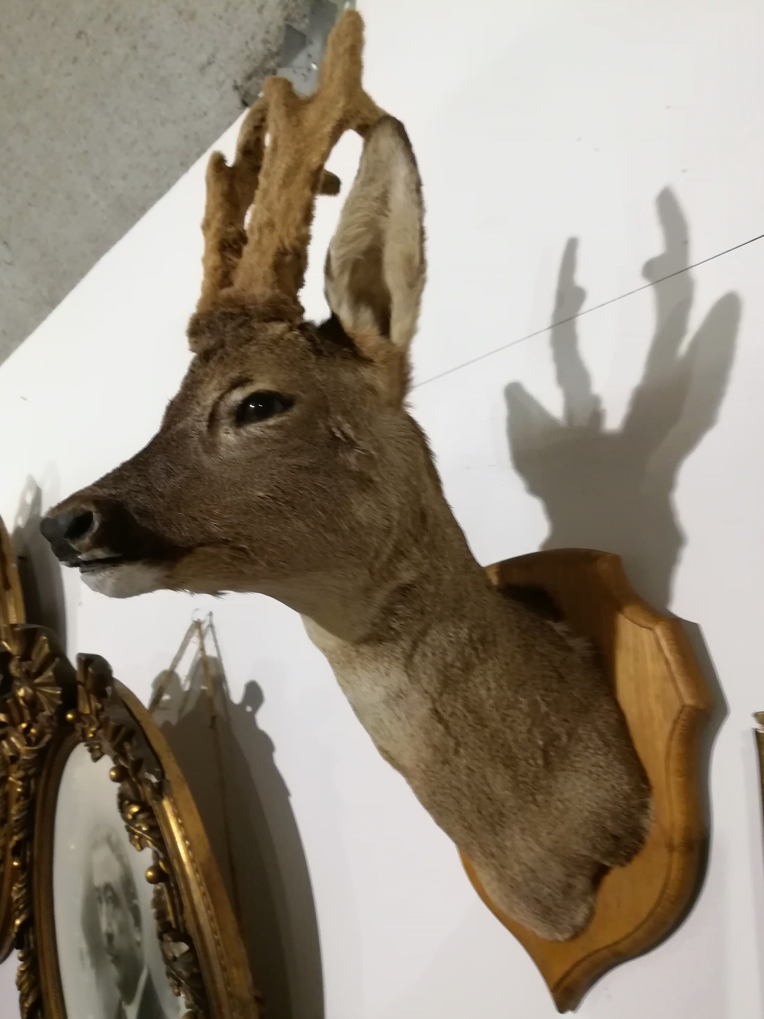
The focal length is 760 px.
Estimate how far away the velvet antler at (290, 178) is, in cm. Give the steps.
Endpoints: (347, 9), (214, 304)
True size ~ 19.4 cm
Size in the image = sqrt((347 - 214)**2 + (304 - 9)**2) = 324 px
Distance from the camera = focal length * true size / size in the image = 760 * 19.4 / 324 = 45.5 cm
